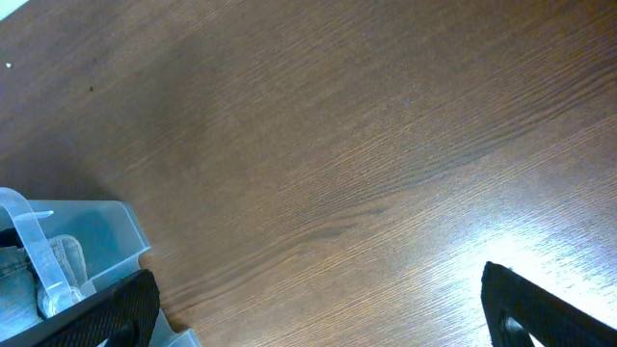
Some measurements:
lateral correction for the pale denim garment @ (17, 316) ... left
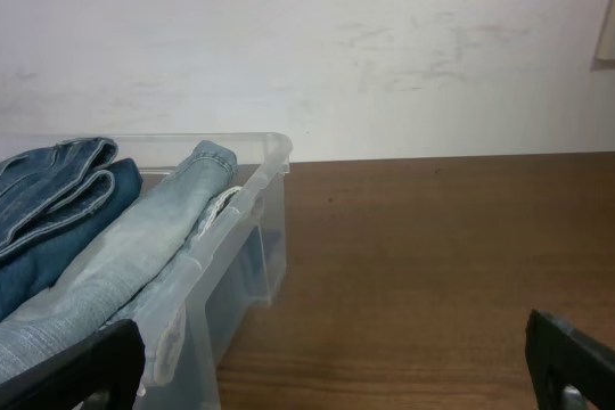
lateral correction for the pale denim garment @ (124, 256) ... left
